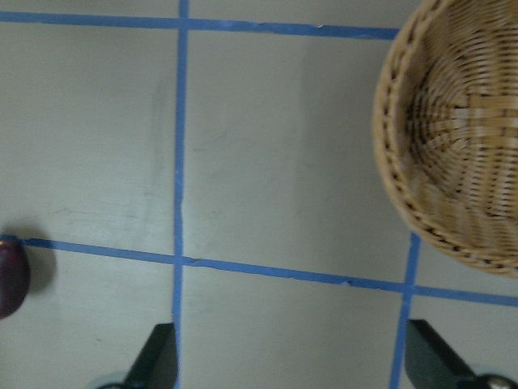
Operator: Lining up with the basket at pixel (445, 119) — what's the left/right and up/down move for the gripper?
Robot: right by 150mm and up by 104mm
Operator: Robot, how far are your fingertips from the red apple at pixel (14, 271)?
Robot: 370mm
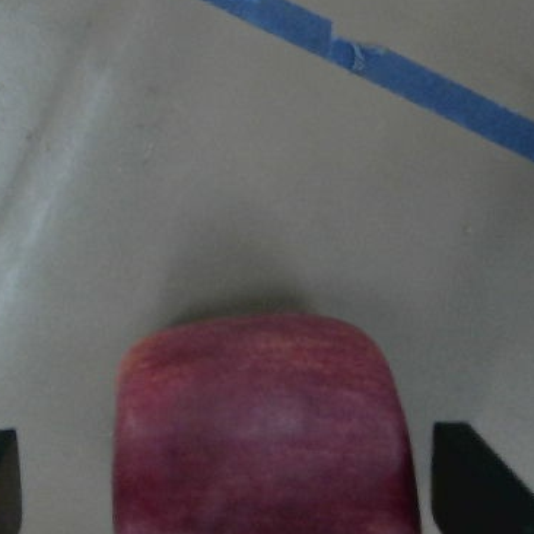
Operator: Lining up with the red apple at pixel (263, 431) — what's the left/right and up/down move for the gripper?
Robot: right by 7mm and up by 13mm
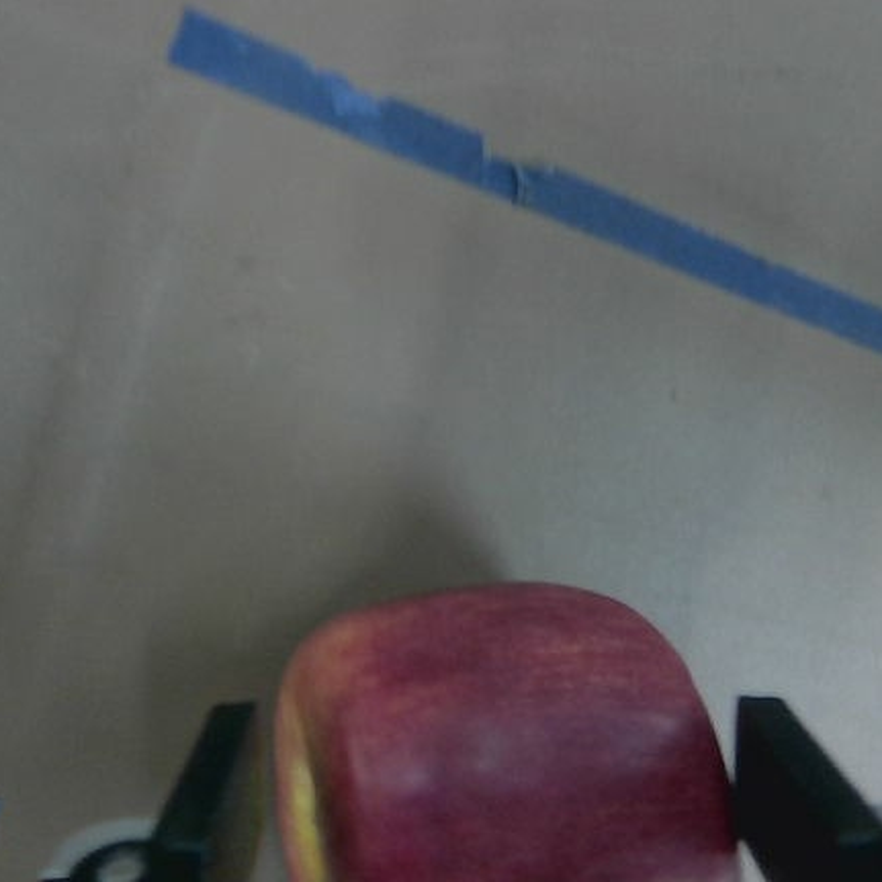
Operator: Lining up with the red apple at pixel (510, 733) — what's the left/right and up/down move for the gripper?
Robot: right by 1mm and up by 13mm
